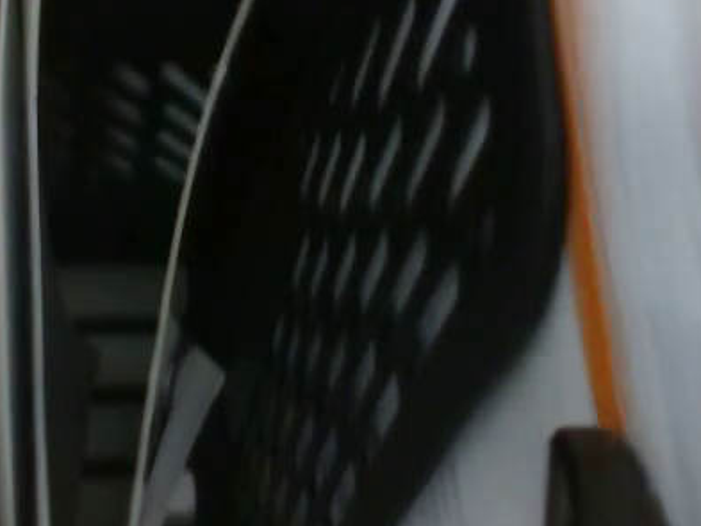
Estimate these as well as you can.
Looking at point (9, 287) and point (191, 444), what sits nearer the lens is point (9, 287).
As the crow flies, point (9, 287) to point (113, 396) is 28.2 cm.
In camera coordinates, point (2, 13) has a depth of 11.3 cm.
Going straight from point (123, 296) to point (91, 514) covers 7.7 cm.
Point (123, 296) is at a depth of 39.1 cm.
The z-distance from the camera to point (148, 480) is 36.9 cm.
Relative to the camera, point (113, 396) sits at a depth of 38.1 cm.
